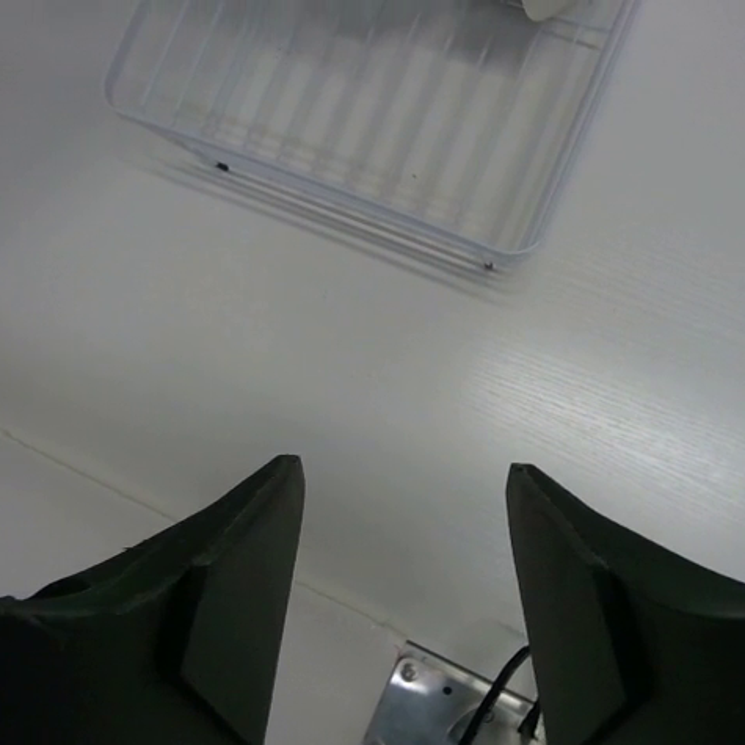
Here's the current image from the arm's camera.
> So is the dish rack at (419,124) left of the fingers, or right of them? Answer in a sentence.
To reach the dish rack at (419,124), the hand has to go right.
> Tell me the along-axis distance from the gripper's tips to the dish rack at (419,124). Measure in cm. Answer in a sentence.
Along the tool axis, the dish rack at (419,124) sits beyond the tool tip by 39.2cm.
